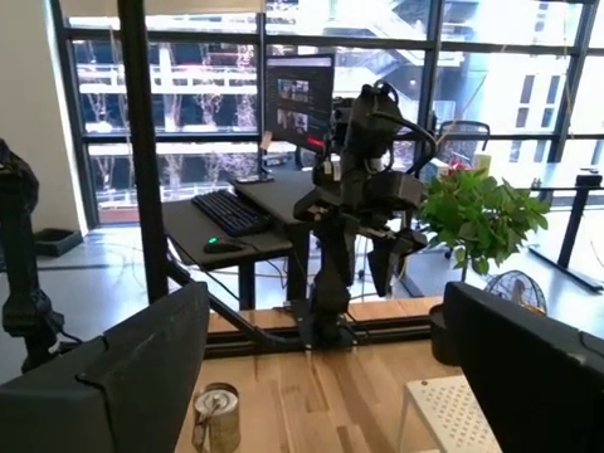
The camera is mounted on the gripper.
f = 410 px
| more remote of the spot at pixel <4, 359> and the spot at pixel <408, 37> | spot at pixel <408, 37> |
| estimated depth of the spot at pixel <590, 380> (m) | 0.06 |
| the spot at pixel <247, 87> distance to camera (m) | 3.65 |
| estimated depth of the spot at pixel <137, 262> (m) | 3.35 |
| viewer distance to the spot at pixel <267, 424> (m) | 0.73 |
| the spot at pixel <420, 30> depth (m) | 3.73 |
